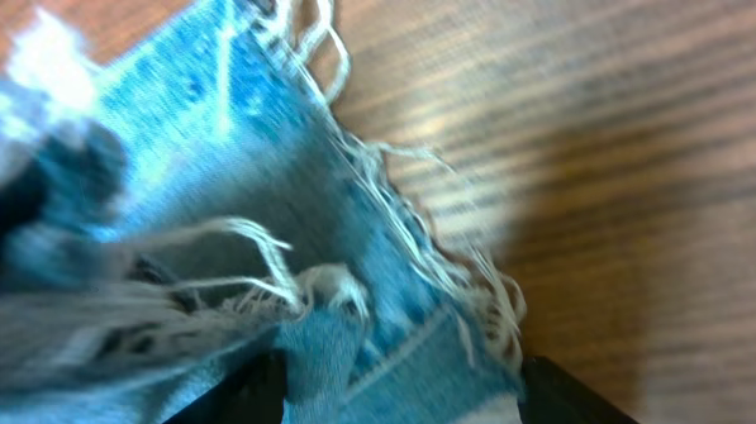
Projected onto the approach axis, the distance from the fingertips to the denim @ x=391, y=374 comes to 0.3 inches.
